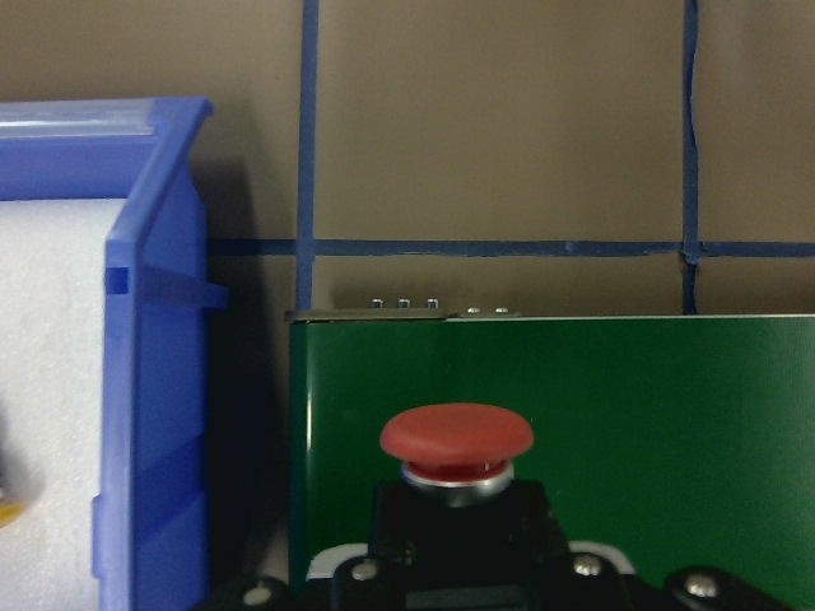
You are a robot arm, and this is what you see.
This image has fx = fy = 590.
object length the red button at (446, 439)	40 millimetres
